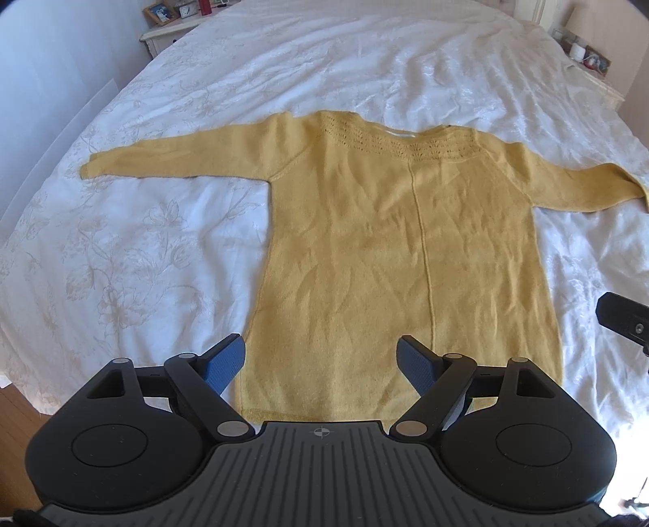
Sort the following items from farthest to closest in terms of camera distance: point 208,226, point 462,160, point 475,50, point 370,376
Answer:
point 475,50 → point 462,160 → point 208,226 → point 370,376

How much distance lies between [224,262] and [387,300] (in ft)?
0.669

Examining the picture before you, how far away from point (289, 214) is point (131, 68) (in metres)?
1.673

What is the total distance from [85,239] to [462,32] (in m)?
1.242

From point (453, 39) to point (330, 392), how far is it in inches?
41.98

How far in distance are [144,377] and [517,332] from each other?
0.380 meters

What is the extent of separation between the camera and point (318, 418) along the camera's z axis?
28.3 cm

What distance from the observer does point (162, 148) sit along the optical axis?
0.455 meters

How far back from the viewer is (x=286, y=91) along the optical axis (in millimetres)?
519

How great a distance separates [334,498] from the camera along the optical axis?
4.2 centimetres

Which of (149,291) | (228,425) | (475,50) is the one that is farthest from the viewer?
(475,50)

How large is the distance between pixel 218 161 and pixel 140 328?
0.276 meters

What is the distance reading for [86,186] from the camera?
41.6 cm

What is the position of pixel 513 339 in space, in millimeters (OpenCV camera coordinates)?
(234, 83, 309)

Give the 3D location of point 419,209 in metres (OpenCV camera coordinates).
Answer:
(0.134, -0.085, 0.392)

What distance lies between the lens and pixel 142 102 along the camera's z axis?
1.708ft

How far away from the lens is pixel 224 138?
461 millimetres

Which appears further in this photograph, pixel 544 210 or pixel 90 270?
pixel 544 210

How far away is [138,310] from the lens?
31.7cm

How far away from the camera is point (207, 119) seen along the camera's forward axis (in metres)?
0.495

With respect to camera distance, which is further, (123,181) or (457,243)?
(123,181)

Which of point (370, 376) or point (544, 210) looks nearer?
point (370, 376)

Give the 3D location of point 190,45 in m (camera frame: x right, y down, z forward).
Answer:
(-0.388, -0.670, 0.644)
